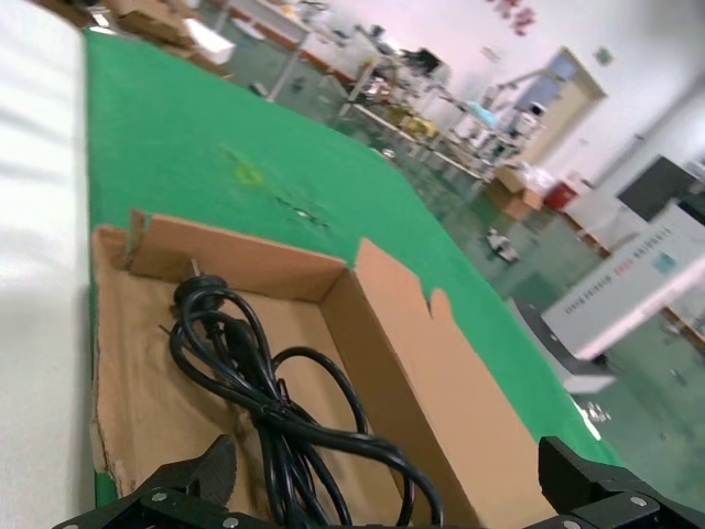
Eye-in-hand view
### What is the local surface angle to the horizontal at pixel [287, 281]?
84 deg

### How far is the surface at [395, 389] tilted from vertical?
7 deg

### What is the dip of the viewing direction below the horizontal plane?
28 deg

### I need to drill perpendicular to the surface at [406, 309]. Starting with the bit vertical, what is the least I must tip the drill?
20 deg

